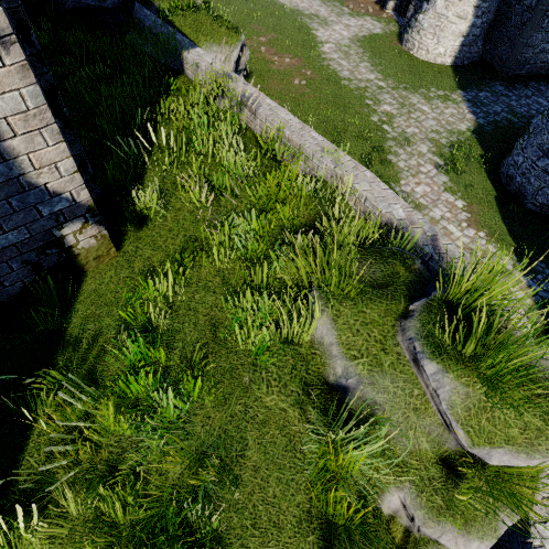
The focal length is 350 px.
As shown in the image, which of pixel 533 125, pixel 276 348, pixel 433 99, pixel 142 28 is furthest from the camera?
pixel 433 99

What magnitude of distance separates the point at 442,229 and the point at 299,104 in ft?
29.9

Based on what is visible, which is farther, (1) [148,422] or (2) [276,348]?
(2) [276,348]

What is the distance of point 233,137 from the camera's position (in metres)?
7.06

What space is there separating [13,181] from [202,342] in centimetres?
253

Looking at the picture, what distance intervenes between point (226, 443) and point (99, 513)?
132cm

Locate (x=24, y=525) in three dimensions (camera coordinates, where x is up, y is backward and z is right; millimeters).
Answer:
(-2275, -3015, -2269)

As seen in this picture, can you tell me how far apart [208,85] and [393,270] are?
236 inches

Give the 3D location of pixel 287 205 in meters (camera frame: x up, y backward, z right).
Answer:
(1.03, -5.30, 0.17)

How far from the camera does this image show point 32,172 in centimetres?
339

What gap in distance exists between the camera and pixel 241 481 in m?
3.53

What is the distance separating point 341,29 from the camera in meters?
22.3

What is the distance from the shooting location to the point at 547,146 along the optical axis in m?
13.0

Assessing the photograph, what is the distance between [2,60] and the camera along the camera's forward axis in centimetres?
268

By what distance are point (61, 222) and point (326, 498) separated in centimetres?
416

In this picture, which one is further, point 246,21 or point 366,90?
point 246,21

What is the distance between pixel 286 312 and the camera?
172 inches

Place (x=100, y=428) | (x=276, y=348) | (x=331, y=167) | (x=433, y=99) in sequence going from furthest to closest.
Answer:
(x=433, y=99) > (x=331, y=167) > (x=276, y=348) > (x=100, y=428)

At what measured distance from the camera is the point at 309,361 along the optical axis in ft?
13.9

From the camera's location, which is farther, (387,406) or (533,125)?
(533,125)

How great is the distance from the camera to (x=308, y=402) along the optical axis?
3958 mm

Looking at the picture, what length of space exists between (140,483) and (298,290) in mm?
2684

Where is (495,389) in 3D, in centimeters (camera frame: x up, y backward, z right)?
(-102, -325, 193)
